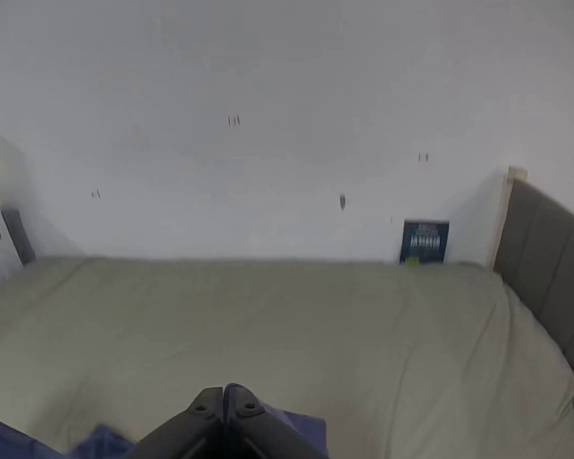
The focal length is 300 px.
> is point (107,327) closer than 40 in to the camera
Yes.
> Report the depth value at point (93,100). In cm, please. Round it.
81 cm.
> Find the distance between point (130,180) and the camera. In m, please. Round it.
0.94 m.
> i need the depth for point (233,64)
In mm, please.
809 mm.
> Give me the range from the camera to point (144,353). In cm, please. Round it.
60 cm.
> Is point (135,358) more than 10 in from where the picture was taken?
Yes.
